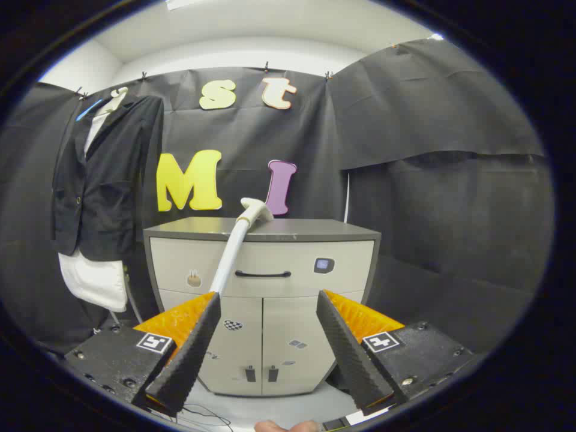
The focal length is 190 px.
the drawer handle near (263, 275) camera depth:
14.5 in
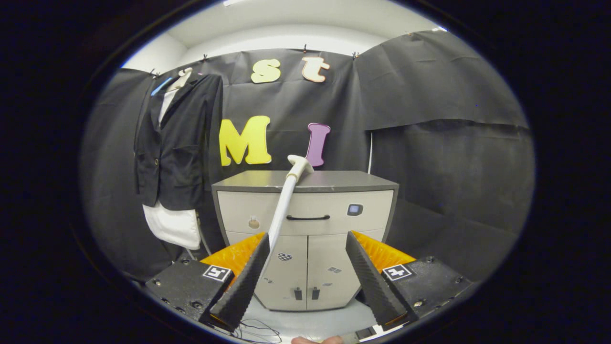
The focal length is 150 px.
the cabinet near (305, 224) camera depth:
15.6 in
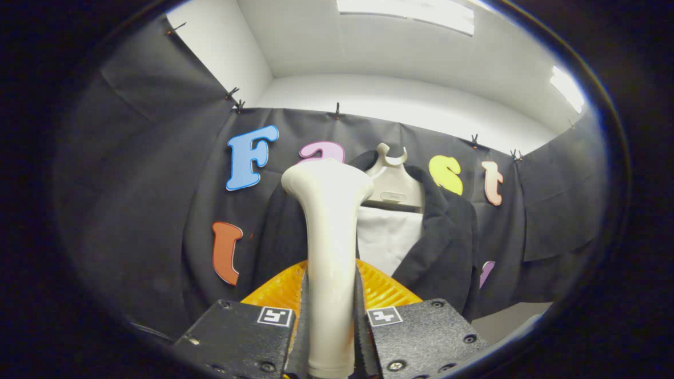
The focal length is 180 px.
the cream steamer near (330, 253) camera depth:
4.5 in
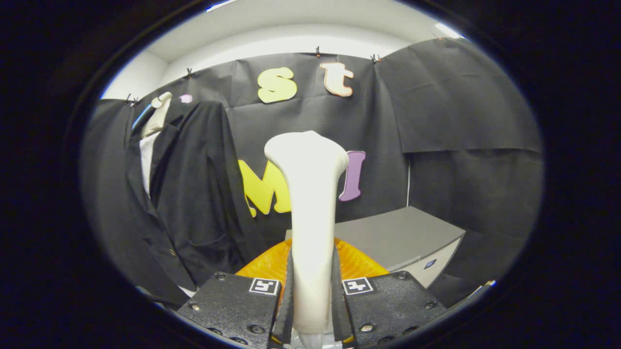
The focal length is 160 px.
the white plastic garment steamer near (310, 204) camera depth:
5.0 in
